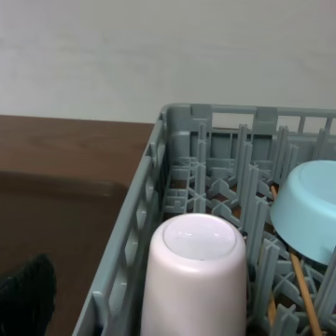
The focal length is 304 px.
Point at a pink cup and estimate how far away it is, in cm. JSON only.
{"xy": [195, 272], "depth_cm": 15.6}
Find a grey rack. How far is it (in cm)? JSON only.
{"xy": [135, 243], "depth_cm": 24.3}
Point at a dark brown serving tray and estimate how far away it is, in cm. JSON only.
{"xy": [5, 214], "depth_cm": 36.1}
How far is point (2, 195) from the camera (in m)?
0.395
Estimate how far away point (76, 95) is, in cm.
60.3
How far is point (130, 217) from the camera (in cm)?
22.1
